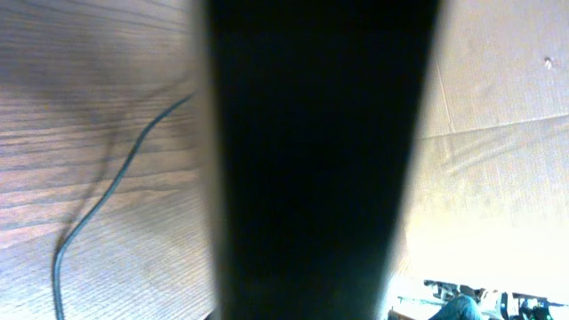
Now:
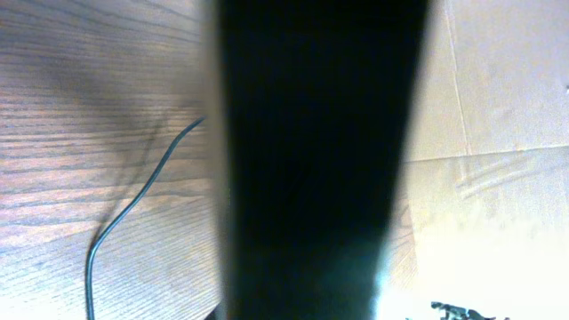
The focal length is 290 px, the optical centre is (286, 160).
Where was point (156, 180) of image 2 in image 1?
[126, 175]
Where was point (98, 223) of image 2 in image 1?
[63, 225]
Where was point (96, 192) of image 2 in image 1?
[58, 192]
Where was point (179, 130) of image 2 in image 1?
[147, 121]
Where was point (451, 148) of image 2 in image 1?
[434, 128]
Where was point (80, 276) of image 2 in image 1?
[46, 282]
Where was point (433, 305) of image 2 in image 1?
[426, 282]
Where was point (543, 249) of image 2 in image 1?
[527, 221]
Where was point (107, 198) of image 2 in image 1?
[71, 198]
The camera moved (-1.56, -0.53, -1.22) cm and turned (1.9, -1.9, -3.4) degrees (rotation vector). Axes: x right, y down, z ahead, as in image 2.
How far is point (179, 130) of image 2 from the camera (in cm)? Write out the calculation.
Same point in image 1: (147, 121)
Lens distortion: small
With the camera's turn undone = (147, 121) rotated by (-1.9, 1.9, 3.4) degrees = (161, 124)
Shift in x = 161 − 179 = -18 px
Pixels from centre = 161 − 286 = -125 px
Depth = (focal length × move right − pixels from centre × move ahead) ÷ shift = (290 × (-1.56) − (-125) × (-1.22)) ÷ (-18) = (-452.4 − 152.5) ÷ (-18) = -604.9 ÷ (-18) = 33.6 cm
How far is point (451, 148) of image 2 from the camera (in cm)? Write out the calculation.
Same point in image 1: (434, 128)
Lens distortion: small
With the camera's turn undone = (434, 128) rotated by (-1.9, 1.9, 3.4) degrees = (447, 146)
Shift in x = 447 − 451 = -4 px, too small to triangulate
Estimated depth ≈ 74.2 cm
